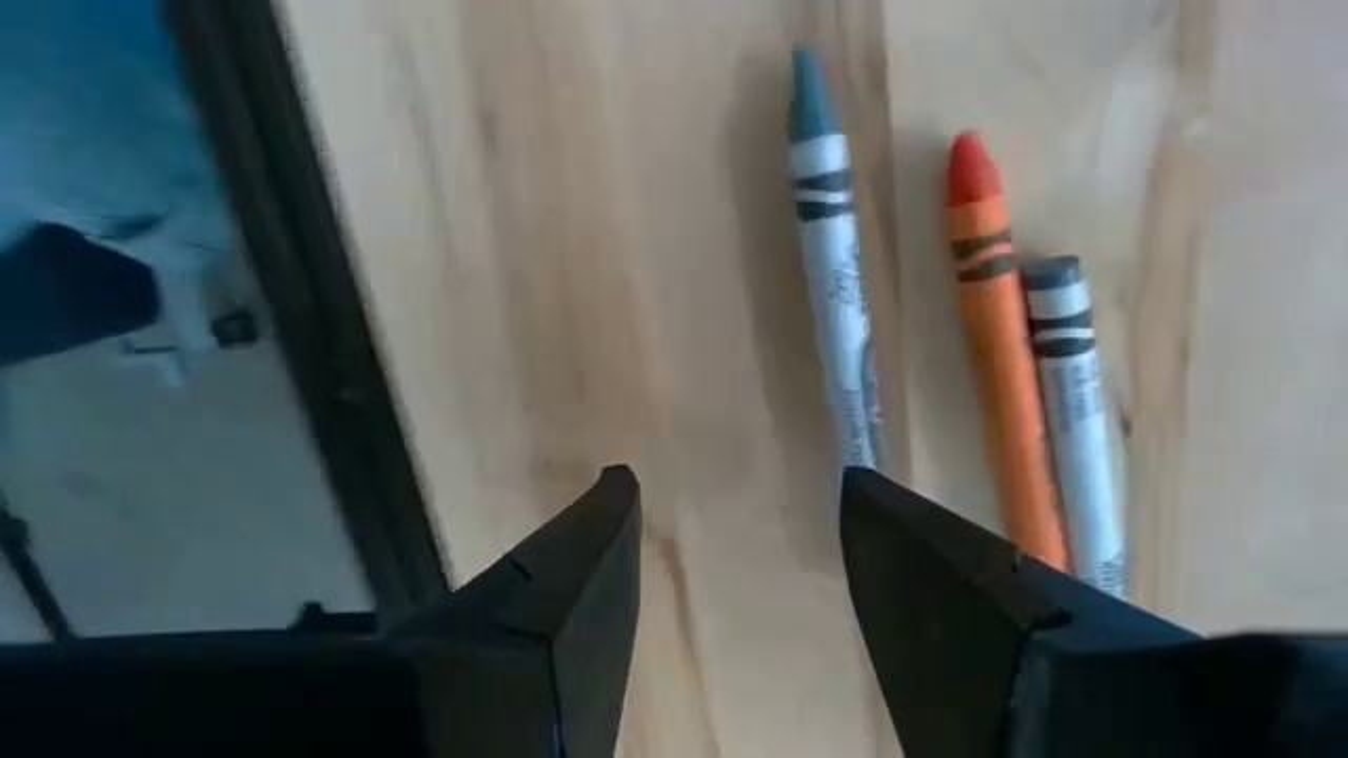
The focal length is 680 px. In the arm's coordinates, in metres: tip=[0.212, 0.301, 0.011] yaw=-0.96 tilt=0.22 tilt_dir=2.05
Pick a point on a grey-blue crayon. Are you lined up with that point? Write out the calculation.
Grey-blue crayon: at (822, 161)
Where the gripper would land: (764, 457)
Offset right in the image ≈ 0.007 m
Offset up in the image ≈ 0.051 m
Image right, in the arm's axes = (cos(yaw), sin(yaw)) = (cos(-0.96), sin(-0.96)) = (0.574, -0.819)
Image up, in the arm's axes = (-sin(yaw), cos(yaw)) = (0.819, 0.574)
Move = offset right × image right + offset up × image up = 0.007 × (0.574, -0.819) + 0.051 × (0.819, 0.574) = (0.046, 0.024) m
Target = tip + move = (0.212, 0.301) + (0.046, 0.024) = (0.258, 0.325) m
Distance to move = √(0.046² + 0.024²) = 0.052 m
Lined up (within 0.02 m)? 0.052 ≥ 0.02, so no
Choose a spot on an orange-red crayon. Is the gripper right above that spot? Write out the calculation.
Orange-red crayon: at (976, 209)
Where the gripper would land: (764, 457)
Offset right in the image ≈ 0.029 m
Offset up in the image ≈ 0.045 m
Image right, in the arm's axes = (cos(yaw), sin(yaw)) = (cos(-0.96), sin(-0.96)) = (0.574, -0.819)
Image up, in the arm's axes = (-sin(yaw), cos(yaw)) = (0.819, 0.574)
Move = offset right × image right + offset up × image up = 0.029 × (0.574, -0.819) + 0.045 × (0.819, 0.574) = (0.054, 0.002) m
Target = tip + move = (0.212, 0.301) + (0.054, 0.002) = (0.266, 0.303) m
Distance to move = √(0.054² + 0.002²) = 0.054 m
Lined up (within 0.02 m)? 0.054 ≥ 0.02, so no
